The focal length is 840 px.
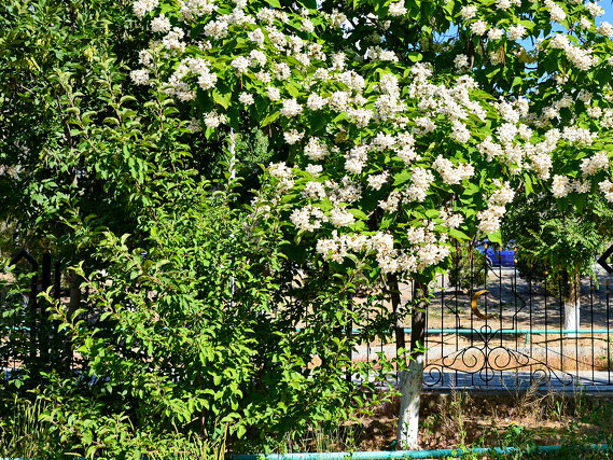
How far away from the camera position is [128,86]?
6603mm

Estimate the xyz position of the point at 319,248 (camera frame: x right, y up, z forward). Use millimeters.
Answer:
(87, -110, 5239)

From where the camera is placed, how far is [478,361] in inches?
458

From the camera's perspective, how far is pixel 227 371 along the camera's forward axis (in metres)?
5.19

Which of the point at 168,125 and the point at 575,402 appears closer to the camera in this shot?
the point at 168,125

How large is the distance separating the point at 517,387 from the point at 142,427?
390cm

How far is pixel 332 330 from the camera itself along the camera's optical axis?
5601 millimetres

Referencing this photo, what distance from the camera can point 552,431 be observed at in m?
6.96

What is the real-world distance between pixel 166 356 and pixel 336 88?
2.06m

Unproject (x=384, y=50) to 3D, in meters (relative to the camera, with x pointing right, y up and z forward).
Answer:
(0.60, 1.39, 6.33)

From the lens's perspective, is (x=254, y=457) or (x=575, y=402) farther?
(x=575, y=402)

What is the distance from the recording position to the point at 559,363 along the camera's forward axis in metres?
11.5

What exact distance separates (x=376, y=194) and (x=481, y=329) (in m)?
8.91

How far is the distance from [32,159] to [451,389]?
4.45m

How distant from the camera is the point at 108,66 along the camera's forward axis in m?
5.74

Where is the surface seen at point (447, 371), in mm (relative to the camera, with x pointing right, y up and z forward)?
(1806, -1787, 10680)

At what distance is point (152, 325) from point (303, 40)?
2.33 metres

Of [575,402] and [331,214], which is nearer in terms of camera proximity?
[331,214]

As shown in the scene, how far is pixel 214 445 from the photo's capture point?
217 inches

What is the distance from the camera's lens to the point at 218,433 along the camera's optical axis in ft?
17.8

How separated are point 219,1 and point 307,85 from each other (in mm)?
1332
